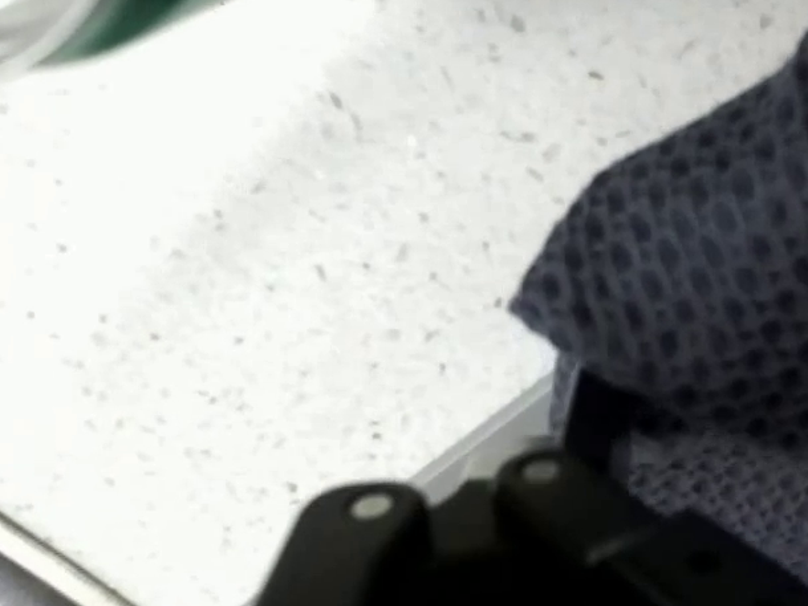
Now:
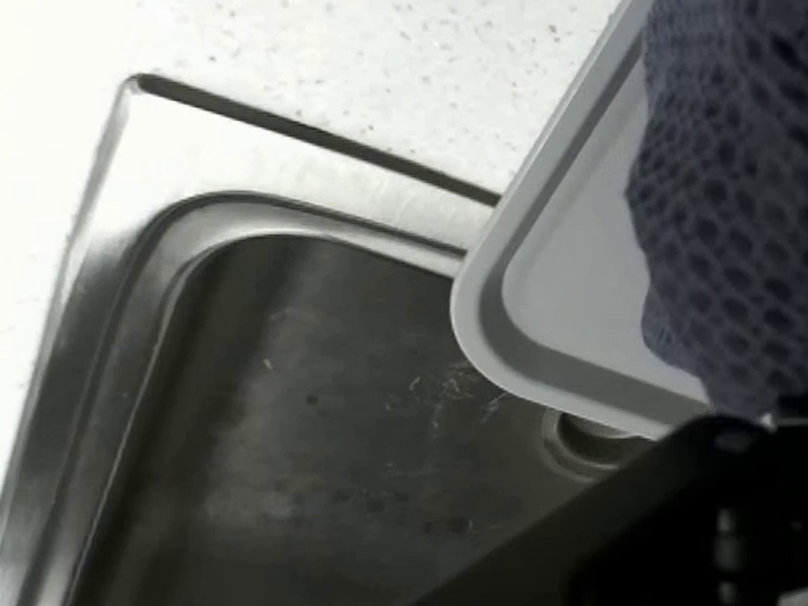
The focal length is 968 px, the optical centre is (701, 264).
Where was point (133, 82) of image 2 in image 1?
out of view
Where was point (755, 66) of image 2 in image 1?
moved
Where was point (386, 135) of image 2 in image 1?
[48, 524]
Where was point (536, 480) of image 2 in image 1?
out of view
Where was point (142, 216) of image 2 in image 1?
out of view
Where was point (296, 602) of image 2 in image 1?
out of view
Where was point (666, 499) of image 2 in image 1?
on the gripper
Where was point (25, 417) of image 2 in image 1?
out of view
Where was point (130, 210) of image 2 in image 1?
out of view
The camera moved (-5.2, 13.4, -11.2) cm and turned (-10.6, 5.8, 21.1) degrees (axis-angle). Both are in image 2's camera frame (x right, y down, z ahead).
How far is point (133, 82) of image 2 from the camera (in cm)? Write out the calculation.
In image 1: out of view, so can't triangulate
Estimated depth ≈ 33.9 cm
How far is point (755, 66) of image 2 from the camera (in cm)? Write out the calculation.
In image 1: it moved, so can't triangulate
Estimated depth ≈ 12.6 cm
